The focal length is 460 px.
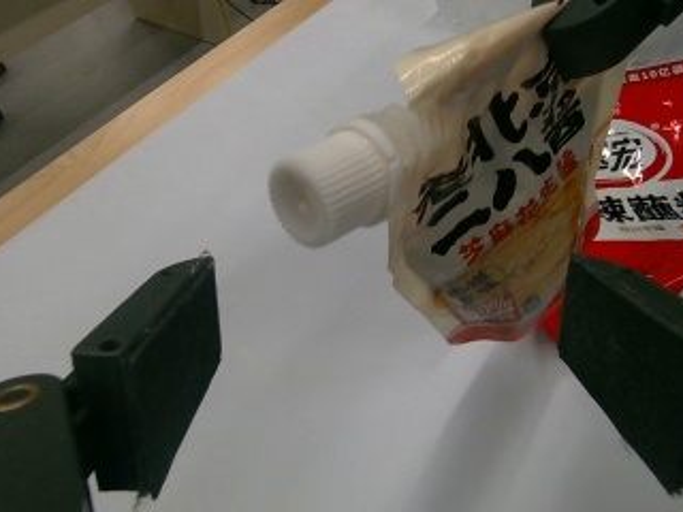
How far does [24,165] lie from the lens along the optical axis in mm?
1419

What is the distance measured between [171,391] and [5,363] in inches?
11.37

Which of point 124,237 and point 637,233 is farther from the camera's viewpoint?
point 124,237

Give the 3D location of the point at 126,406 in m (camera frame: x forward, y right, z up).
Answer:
(0.065, -0.030, -0.021)

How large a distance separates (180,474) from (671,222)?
317mm

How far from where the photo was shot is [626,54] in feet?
0.359

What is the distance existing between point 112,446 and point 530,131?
0.114m

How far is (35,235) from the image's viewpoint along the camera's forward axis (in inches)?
14.09

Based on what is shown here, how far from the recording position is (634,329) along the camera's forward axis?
0.078m

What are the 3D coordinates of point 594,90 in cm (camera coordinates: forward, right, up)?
(12.2, 6.7, 4.4)

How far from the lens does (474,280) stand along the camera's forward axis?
15.0cm

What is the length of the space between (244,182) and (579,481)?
0.951ft

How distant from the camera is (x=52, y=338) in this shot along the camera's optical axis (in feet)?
0.985

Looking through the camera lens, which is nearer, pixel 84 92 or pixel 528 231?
pixel 528 231

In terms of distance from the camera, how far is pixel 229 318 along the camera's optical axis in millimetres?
292

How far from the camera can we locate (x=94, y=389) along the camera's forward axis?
0.214ft

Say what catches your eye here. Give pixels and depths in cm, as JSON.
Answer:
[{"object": "white screw cap", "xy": [336, 193], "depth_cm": 9.0}]

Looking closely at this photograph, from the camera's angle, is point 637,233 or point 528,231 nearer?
point 528,231
